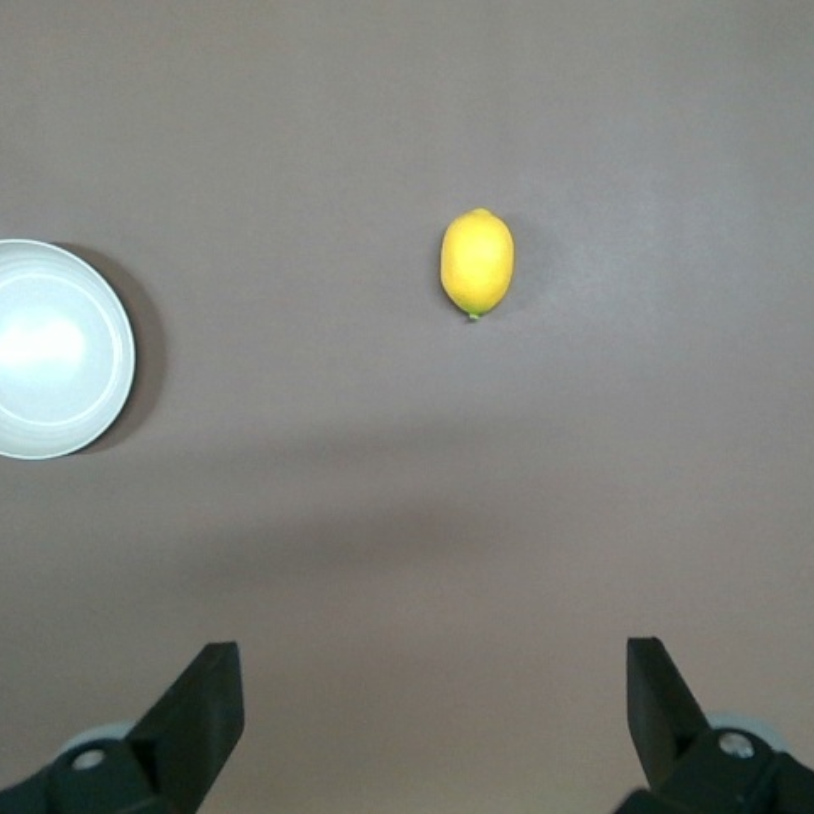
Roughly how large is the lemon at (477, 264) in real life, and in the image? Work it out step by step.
Real size ≈ 9.1 cm
Endpoints: (477, 209), (477, 317)
Apparent size = 317 - 209 = 108 px
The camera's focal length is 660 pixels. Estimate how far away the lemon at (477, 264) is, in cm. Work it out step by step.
Depth = focal length * real size / apparent size = 660 * 9.1 / 108 = 55.6 cm
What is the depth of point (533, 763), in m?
0.655
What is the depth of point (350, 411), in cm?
62.0
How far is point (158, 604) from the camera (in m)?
0.642
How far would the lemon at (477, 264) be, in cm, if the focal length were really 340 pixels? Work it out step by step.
Depth = focal length * real size / apparent size = 340 * 9.1 / 108 = 28.6 cm
